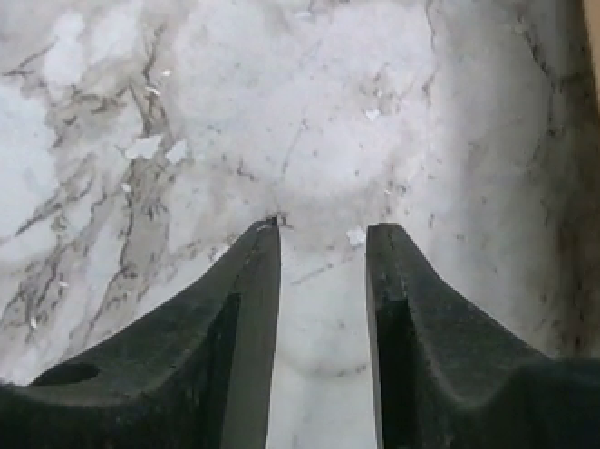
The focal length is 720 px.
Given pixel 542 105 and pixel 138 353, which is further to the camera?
pixel 542 105

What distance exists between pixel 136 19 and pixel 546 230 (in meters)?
0.165

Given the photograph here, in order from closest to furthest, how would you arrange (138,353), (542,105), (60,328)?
(138,353) < (60,328) < (542,105)

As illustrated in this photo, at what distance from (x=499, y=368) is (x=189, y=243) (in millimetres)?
178

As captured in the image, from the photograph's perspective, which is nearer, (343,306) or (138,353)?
(138,353)

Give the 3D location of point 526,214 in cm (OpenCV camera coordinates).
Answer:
(8.2, -0.4, 25.3)

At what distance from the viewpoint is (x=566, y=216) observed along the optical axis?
0.835ft

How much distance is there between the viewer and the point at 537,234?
25.3 cm

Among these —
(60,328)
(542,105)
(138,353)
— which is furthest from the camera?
(542,105)

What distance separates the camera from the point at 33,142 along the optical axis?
24.4cm

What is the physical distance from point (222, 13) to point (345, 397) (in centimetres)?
14.0

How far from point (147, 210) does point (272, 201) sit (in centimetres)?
4.2

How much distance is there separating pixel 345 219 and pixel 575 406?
0.708 feet

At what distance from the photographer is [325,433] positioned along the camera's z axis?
0.241 m

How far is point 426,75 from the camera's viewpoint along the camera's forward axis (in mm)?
256

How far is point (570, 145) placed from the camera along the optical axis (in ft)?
0.845

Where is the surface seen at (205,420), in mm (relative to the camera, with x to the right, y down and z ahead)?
(-9, 20, 76)

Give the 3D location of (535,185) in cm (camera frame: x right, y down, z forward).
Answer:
(8.6, -1.4, 25.5)

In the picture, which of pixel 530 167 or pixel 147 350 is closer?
pixel 147 350

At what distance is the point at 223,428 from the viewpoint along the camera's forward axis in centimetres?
8.6

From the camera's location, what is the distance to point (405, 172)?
9.92 inches

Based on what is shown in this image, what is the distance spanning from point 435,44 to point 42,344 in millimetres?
170

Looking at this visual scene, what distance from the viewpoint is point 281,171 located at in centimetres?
24.9
